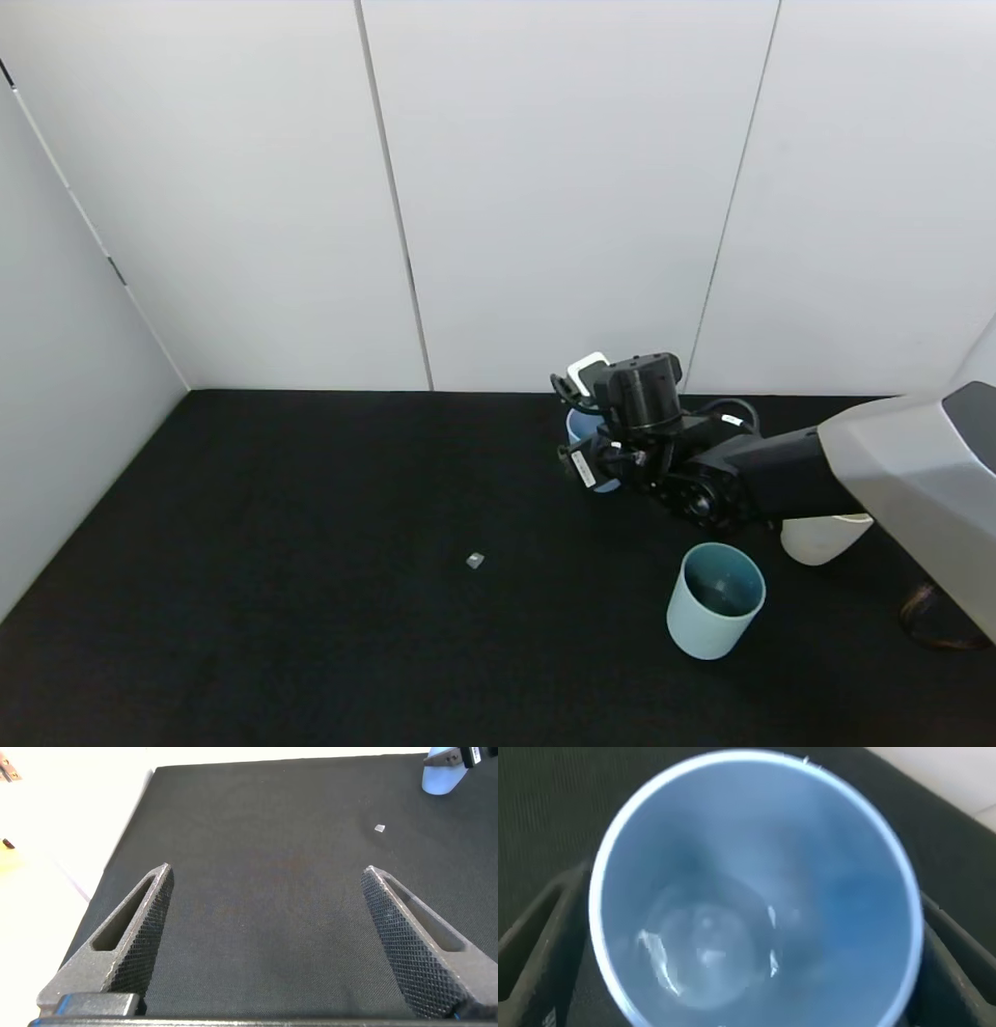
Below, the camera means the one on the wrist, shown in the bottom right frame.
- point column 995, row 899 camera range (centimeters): 25.8
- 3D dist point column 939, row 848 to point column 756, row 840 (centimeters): 16.7
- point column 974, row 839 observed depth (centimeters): 26.4
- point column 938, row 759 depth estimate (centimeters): 27.0
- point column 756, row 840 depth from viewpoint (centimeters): 12.8
